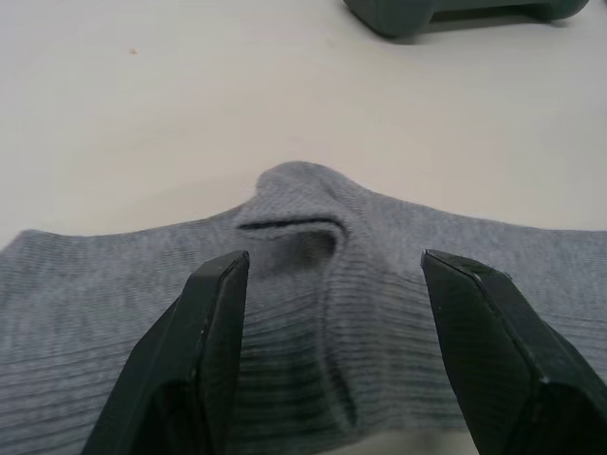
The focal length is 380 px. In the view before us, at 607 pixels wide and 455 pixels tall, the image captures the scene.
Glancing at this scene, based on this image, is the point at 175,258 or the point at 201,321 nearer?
the point at 201,321

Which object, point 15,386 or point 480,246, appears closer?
point 15,386

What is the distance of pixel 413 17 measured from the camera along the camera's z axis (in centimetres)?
24.2

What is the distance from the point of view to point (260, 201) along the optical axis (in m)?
0.106

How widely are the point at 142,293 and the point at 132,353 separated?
0.044 m

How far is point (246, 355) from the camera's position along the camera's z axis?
0.293 ft

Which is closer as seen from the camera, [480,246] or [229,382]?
[229,382]

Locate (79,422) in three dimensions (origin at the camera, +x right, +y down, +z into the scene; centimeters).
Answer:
(-4.7, 4.1, 7.9)

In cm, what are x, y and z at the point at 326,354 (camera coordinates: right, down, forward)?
(0.5, 2.8, 8.4)

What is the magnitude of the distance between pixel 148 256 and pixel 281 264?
44mm

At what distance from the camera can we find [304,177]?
0.386ft

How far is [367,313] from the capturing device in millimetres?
88

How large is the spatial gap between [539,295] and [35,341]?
5.73 inches

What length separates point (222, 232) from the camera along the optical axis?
0.380 feet

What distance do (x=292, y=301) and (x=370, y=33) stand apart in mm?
234

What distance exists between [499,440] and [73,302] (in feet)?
0.336

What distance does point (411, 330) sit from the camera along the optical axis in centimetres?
9.2

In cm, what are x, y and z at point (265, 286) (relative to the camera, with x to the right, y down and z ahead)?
(-1.0, 1.5, 9.9)

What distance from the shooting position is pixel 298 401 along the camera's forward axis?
83 mm

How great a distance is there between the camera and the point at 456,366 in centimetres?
7.9
